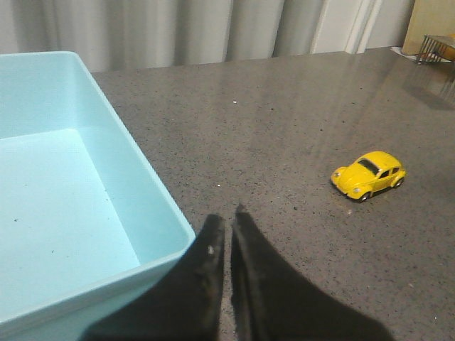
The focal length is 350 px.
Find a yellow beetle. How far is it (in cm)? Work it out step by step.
Location: (377, 170)
Endpoints: (341, 190), (399, 162)
Apparent size = sqrt((399 - 341)^2 + (190 - 162)^2) = 64 px
Real size ≈ 8.2 cm
Depth = focal length * real size / apparent size = 350 * 8.2 / 64 = 44.8 cm
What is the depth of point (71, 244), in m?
0.299
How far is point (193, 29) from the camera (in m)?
0.665
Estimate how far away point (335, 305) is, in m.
0.065
